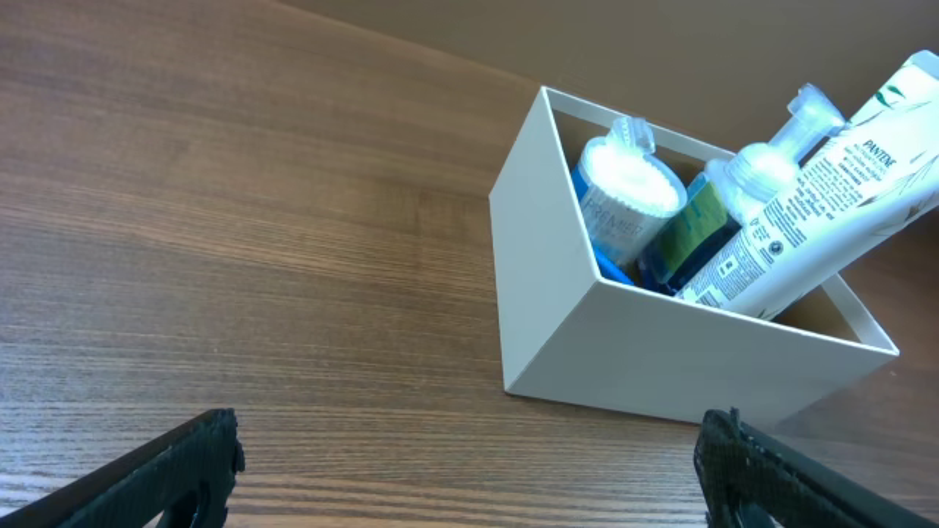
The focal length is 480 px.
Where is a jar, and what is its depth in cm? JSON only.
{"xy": [631, 191], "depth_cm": 31.6}
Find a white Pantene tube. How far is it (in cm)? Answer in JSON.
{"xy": [837, 185], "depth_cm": 24.4}
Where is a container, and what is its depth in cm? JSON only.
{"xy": [565, 294], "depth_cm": 22.7}
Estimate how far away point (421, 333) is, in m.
0.283
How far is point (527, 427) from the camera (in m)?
0.265
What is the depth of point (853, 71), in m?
0.645
